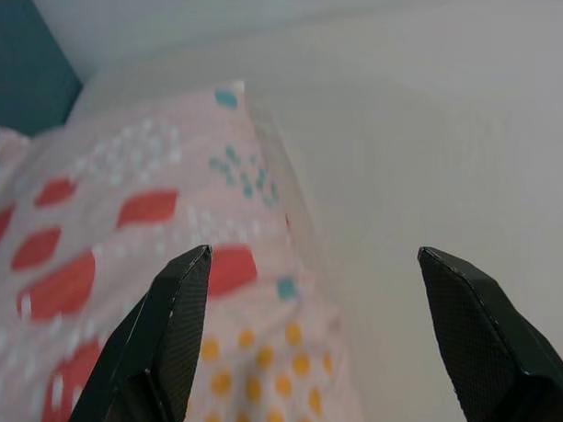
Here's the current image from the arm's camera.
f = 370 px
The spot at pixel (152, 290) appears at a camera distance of 0.08m.
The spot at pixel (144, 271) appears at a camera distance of 0.29m.
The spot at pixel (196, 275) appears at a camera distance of 0.10m.
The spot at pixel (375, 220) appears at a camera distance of 0.44m.
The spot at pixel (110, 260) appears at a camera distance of 0.30m.
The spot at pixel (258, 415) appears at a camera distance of 0.23m.
